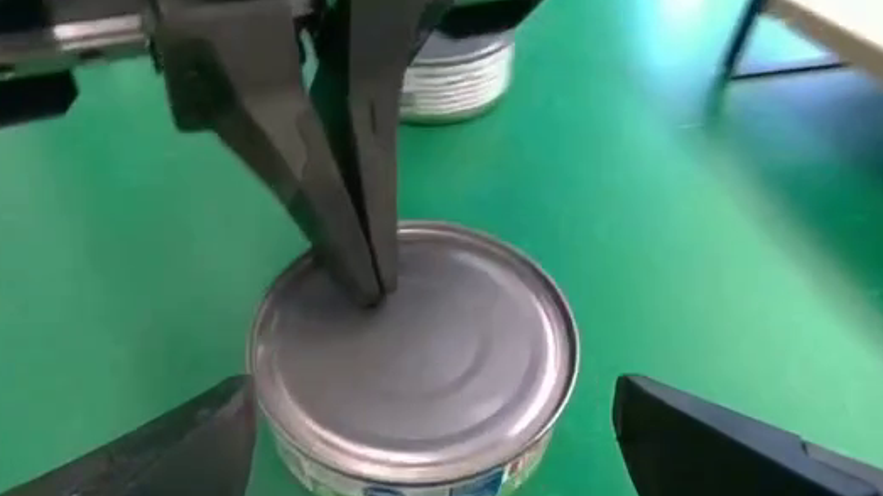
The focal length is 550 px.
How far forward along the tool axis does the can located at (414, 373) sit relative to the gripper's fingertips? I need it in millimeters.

27

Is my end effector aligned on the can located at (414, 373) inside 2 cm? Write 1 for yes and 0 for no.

1

